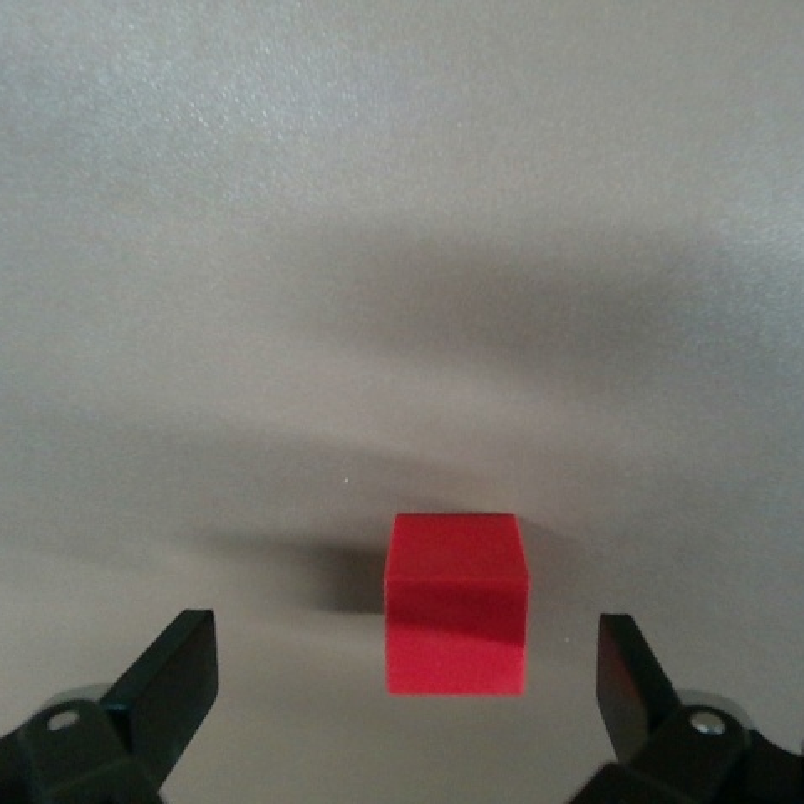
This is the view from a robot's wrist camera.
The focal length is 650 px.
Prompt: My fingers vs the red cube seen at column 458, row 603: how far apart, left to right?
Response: Looks like 0.5 in to the right.

